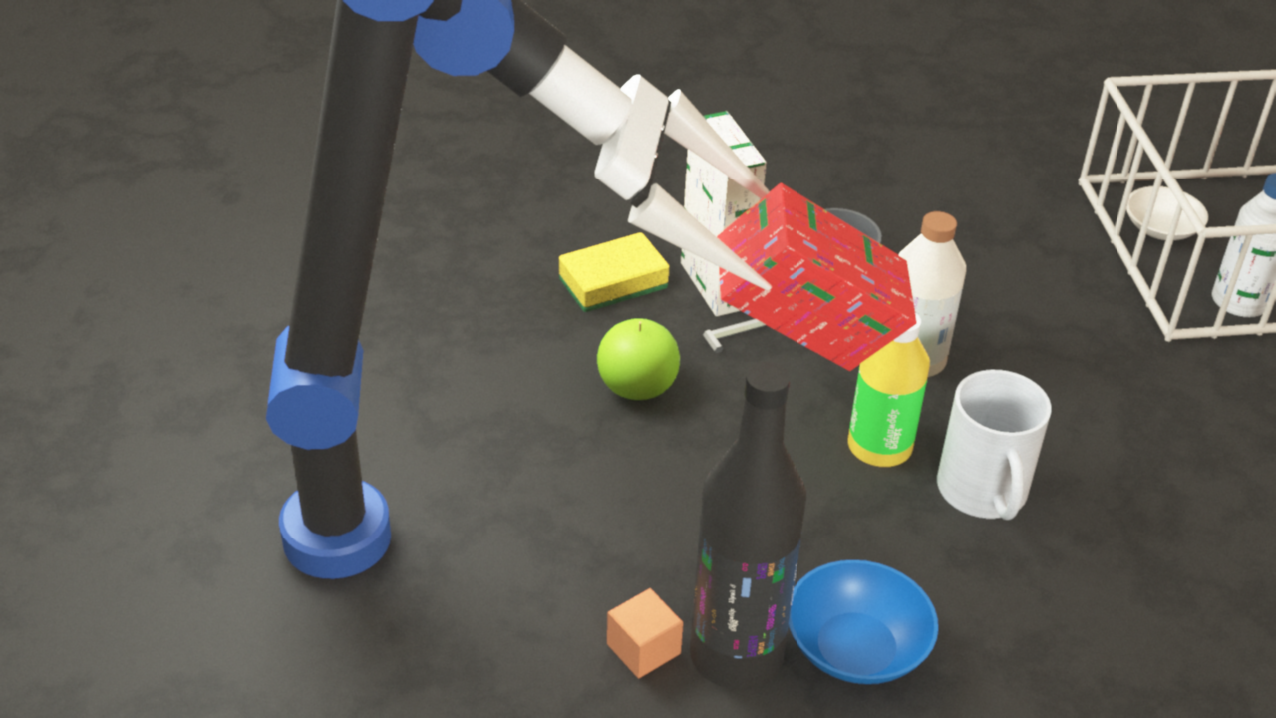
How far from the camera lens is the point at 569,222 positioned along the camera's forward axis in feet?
5.68

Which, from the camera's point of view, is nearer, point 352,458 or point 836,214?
point 352,458

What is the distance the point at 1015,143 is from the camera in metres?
1.87

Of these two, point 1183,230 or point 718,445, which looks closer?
point 718,445

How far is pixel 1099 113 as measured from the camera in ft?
5.74

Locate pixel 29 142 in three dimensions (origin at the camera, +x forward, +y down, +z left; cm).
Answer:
(181.2, -24.0, 67.4)

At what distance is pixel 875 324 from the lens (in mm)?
1218

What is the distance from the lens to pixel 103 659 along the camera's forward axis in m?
1.29

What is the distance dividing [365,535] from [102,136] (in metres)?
0.72

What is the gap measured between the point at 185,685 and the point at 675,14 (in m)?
1.12

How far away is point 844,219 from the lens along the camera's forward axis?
63.37 inches

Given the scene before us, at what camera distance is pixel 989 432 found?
137.0 centimetres

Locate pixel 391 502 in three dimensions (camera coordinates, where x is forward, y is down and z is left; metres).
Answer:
(1.428, 0.125, 0.215)

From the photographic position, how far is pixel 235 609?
1334 millimetres

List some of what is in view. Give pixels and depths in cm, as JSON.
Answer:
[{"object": "block", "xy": [644, 632], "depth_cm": 127.6}, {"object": "hex key", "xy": [729, 332], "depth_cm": 160.0}]

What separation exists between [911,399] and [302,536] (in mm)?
533

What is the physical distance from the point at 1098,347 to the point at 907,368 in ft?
0.98

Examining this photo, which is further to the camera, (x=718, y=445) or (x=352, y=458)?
(x=718, y=445)
